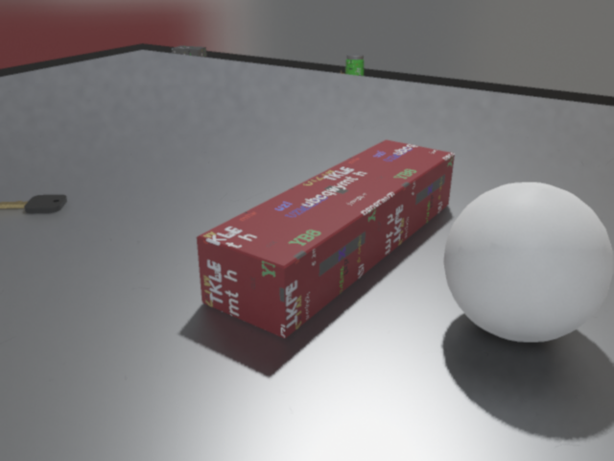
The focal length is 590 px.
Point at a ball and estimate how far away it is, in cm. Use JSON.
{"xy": [529, 262], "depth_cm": 21.9}
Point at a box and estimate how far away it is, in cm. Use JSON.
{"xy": [320, 234], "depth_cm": 26.6}
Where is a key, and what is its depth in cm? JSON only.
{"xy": [38, 204], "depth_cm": 37.7}
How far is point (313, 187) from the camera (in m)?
0.317
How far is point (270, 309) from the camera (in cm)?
25.4
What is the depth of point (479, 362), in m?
0.242
